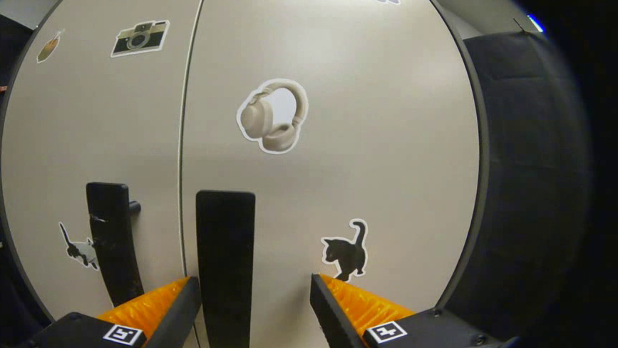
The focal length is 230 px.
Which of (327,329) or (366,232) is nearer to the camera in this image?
(327,329)

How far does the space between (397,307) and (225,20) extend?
0.746ft

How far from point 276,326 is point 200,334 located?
0.229 ft

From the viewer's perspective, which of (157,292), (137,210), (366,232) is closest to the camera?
(157,292)

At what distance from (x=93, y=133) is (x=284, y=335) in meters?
0.242

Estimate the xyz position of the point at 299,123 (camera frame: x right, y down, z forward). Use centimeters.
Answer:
(-0.5, -3.5, 13.8)

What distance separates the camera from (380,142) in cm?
15.1

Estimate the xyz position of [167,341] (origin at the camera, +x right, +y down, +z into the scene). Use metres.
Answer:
(-0.054, 0.085, 0.059)

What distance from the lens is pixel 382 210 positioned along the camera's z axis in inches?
6.11

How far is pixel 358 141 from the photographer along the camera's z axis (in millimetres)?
147

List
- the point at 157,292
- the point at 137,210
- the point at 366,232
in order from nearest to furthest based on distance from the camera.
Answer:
the point at 157,292 → the point at 137,210 → the point at 366,232

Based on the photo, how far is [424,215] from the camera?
0.541 feet

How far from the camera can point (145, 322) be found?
2.47 inches

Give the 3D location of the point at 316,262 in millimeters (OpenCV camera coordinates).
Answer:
(8, 69, 149)

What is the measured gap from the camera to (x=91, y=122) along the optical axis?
104 millimetres

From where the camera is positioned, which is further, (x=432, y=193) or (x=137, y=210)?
(x=432, y=193)

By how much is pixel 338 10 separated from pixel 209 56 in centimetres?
11.4

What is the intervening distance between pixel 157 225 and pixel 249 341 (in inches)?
5.65

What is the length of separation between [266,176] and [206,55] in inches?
3.97

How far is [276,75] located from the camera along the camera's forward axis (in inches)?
5.23

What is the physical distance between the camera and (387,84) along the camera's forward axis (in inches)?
5.93

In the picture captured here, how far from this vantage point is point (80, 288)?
0.107m
